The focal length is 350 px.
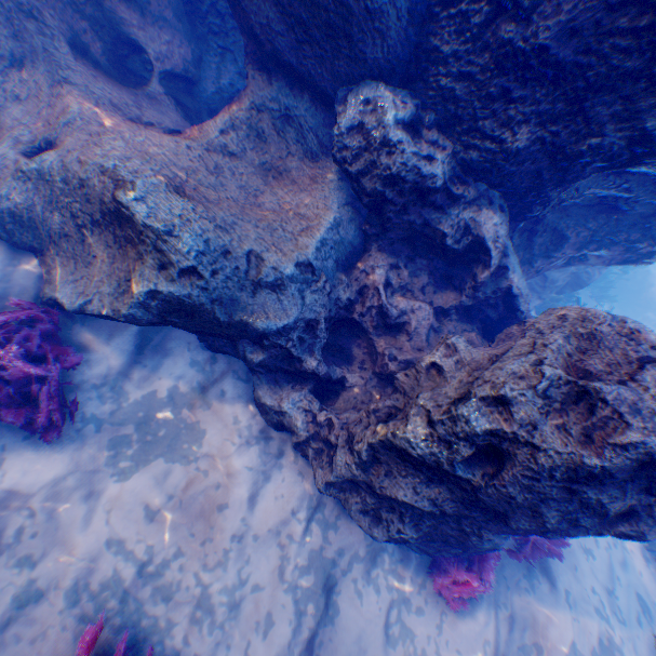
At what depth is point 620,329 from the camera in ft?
9.93

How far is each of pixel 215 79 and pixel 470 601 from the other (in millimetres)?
8833

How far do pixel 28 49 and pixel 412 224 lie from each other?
5542 millimetres

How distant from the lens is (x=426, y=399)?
3259 mm

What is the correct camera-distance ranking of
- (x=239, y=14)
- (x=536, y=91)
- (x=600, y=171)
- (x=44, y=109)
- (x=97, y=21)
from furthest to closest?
(x=97, y=21) → (x=44, y=109) → (x=239, y=14) → (x=600, y=171) → (x=536, y=91)

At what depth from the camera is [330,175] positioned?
4.59 m

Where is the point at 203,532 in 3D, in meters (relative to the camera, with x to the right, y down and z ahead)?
(-1.44, 2.37, 3.96)

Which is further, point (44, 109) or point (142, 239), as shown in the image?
point (44, 109)

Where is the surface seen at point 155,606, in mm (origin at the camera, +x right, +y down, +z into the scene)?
(-1766, 2846, 3478)

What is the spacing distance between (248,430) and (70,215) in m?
3.38

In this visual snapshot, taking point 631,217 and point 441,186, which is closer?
point 441,186

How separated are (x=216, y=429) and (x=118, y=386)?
4.57 ft

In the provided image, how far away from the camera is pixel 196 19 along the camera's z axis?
5386 mm

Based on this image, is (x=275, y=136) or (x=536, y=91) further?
(x=275, y=136)

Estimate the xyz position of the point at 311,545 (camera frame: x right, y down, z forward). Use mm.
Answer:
(-203, 2699, 4265)

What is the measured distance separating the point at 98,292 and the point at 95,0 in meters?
4.10

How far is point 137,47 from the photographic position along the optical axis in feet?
17.0

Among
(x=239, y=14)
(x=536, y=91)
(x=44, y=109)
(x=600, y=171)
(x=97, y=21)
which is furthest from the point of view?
(x=97, y=21)

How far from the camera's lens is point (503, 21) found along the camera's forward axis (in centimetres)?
322

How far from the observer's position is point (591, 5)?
2818 mm

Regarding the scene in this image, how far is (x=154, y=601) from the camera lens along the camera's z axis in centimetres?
350

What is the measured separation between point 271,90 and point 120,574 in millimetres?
5870

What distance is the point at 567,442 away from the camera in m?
2.68
